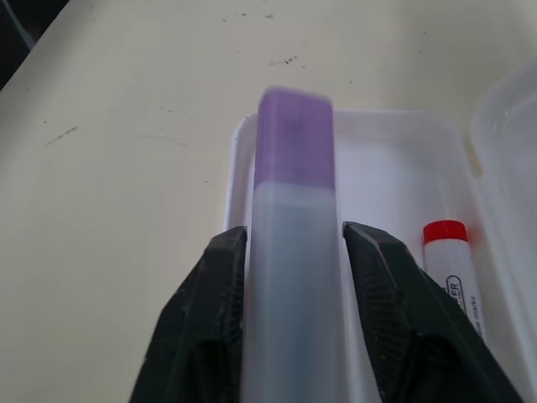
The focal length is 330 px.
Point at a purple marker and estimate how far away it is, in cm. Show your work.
Location: (294, 253)
Opposite edges: (251, 245), (337, 245)
Size in pixels = 337 − 251 = 86 px
Real size ≈ 2.4 cm
Distance = focal length × real size ÷ size in pixels = 330 × 2.4 ÷ 86 = 9.2 cm
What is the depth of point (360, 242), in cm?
8.3
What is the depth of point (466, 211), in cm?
12.4
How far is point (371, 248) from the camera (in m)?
0.077
